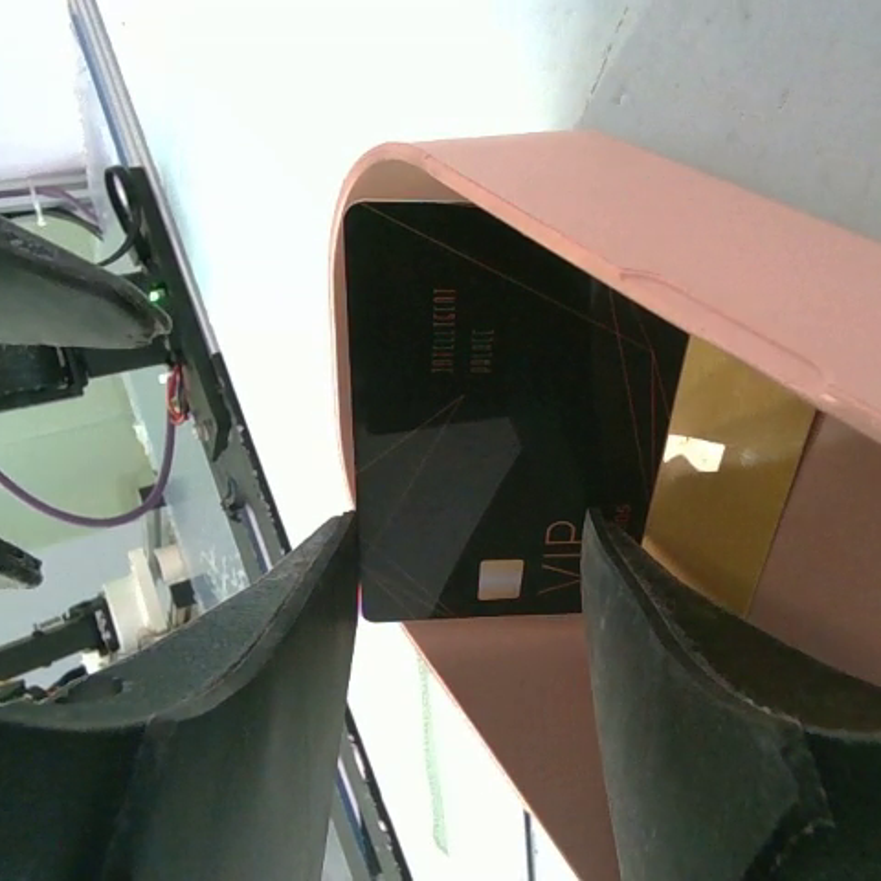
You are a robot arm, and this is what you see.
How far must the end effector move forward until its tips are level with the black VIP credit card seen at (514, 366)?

0.5 inches or so.

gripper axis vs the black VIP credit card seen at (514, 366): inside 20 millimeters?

No

